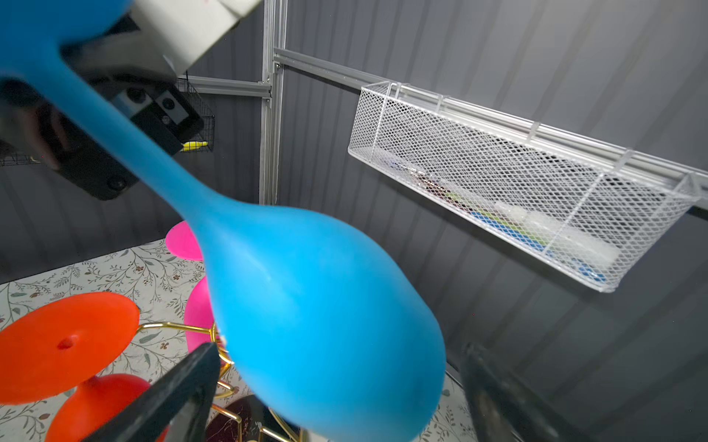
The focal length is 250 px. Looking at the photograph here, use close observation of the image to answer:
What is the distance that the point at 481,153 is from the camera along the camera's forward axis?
363 millimetres

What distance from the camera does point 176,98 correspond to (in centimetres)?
13.9

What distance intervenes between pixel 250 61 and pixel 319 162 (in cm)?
32.4

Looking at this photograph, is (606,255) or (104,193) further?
(606,255)

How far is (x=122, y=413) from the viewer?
0.206 ft

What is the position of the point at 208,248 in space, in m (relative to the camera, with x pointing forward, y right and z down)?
(0.074, -0.040, 0.009)

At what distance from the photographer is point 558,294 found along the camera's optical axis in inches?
15.31

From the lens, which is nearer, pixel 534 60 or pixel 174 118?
pixel 174 118

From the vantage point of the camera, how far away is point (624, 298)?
1.110 feet

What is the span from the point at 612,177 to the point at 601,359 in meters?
0.307

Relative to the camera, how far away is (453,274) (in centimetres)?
50.7

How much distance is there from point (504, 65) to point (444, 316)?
17.77 inches

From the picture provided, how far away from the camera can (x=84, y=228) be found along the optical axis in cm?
60.0

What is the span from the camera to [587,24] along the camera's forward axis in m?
0.300

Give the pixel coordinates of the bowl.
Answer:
(318, 326)

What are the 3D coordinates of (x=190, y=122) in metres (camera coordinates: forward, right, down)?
(0.146, -0.090, -0.052)
